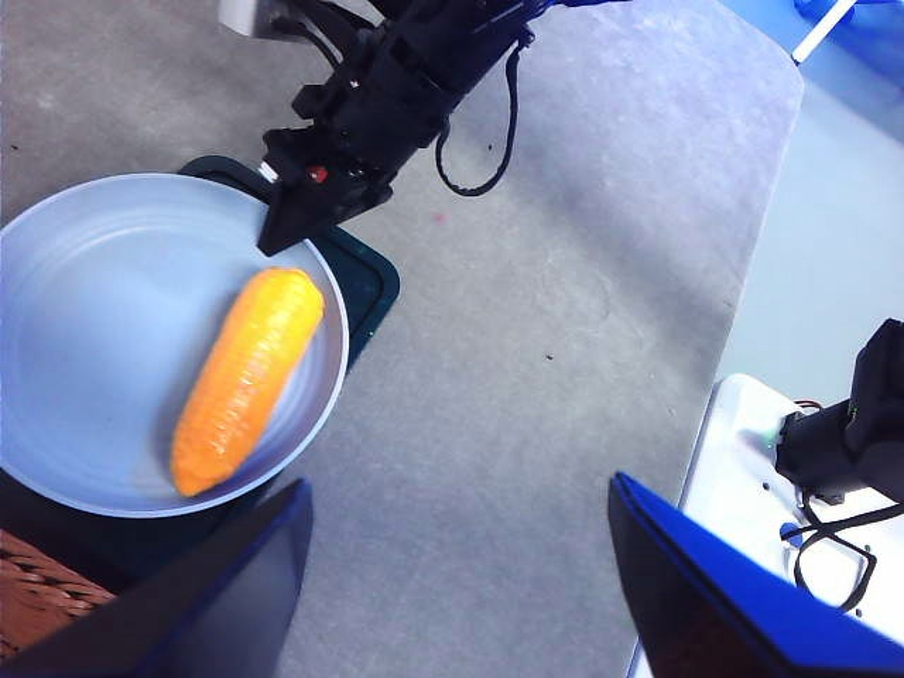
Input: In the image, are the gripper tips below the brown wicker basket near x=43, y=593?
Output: no
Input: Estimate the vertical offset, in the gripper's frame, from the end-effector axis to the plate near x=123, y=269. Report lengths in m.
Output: down by 0.026
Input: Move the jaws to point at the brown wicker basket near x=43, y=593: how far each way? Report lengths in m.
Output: left by 0.178, then down by 0.124
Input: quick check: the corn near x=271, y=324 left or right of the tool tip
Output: left
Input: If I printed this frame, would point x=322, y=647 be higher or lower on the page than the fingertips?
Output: lower
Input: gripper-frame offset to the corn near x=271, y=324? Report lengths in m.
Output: left by 0.110, then down by 0.049, then forward by 0.241
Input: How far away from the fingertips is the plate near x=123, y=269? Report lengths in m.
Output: 0.349
